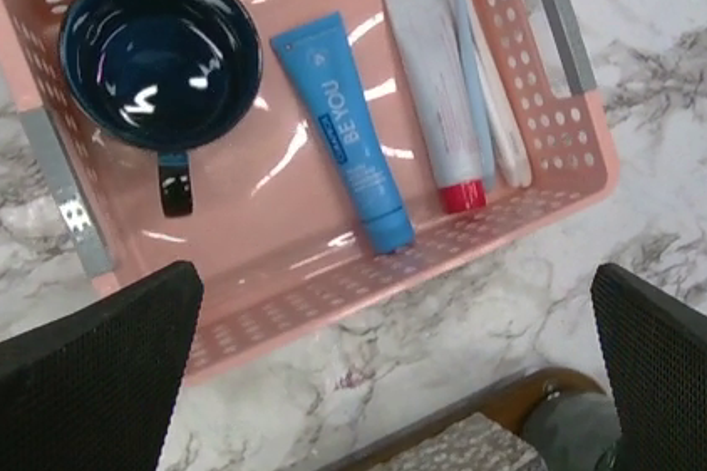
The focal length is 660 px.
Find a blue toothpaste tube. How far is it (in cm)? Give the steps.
Position in the image: (315, 59)
Opposite edges: (304, 26), (392, 251)
Size in the image = √((392 − 304)² + (251 − 26)²) = 242 px
Physical size ≈ 14.9 cm
Depth = focal length × physical size / size in the image = 660 × 14.9 / 242 = 40.6 cm
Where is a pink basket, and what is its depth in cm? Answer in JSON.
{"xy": [272, 237], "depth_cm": 40.7}
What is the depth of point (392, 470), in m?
0.390
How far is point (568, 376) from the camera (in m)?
0.459
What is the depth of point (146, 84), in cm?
37.0
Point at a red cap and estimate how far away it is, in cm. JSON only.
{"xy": [464, 195], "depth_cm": 42.4}
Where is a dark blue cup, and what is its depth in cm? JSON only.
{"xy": [159, 44], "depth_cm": 37.4}
